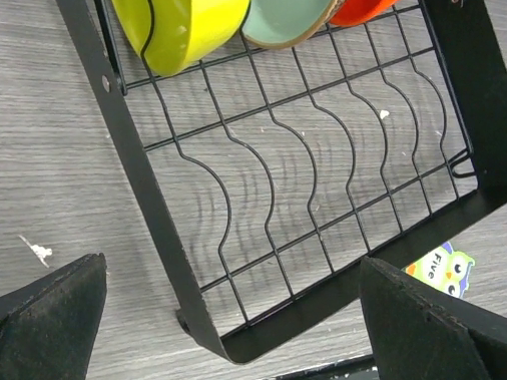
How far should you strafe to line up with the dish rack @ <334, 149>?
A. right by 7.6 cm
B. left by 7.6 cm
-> A.
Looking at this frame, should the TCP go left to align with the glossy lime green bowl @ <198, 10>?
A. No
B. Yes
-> B.
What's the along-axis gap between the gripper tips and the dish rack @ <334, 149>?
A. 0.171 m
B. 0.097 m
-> A.
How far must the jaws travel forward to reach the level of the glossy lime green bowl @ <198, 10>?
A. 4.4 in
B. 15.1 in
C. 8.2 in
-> A.
